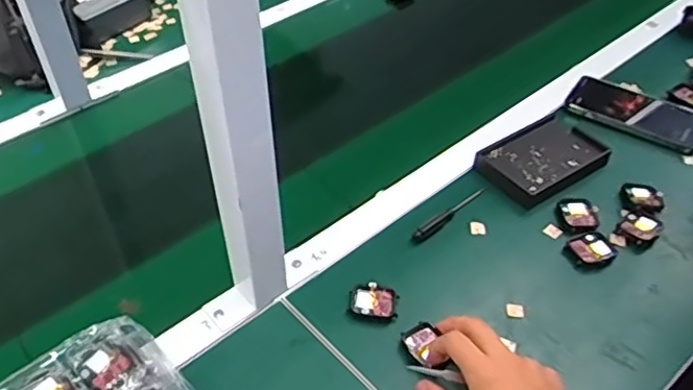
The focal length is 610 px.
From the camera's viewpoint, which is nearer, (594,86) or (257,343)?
(257,343)

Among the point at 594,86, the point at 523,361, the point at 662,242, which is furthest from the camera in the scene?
the point at 594,86

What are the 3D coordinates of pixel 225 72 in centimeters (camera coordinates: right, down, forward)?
(-8.2, -8.3, 41.1)

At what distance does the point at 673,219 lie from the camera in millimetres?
713

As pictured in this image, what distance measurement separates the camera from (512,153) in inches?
30.47

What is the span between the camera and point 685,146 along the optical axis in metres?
0.810

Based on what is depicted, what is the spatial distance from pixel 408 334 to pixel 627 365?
20.0cm

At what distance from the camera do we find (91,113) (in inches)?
34.55

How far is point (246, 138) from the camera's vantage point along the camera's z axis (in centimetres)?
46.1

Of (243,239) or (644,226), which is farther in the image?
(644,226)

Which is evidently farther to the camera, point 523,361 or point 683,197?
point 683,197

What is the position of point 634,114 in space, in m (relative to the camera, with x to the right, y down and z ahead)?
(0.381, -0.107, 0.851)

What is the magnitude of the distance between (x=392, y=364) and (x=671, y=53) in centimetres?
70.3

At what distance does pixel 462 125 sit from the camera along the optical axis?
0.914 meters

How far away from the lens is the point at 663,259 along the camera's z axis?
0.682 metres

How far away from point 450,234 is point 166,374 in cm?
35.2

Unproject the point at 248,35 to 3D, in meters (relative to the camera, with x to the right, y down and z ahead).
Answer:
(-0.065, -0.105, 0.405)

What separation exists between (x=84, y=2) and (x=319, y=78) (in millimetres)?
692

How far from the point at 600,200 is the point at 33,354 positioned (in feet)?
2.081

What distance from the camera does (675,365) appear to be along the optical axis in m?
0.584

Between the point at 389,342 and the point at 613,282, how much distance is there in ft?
0.807

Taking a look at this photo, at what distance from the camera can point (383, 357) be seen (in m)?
0.575

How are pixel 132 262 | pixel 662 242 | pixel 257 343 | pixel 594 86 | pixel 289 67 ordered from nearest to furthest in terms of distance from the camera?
1. pixel 257 343
2. pixel 662 242
3. pixel 594 86
4. pixel 132 262
5. pixel 289 67
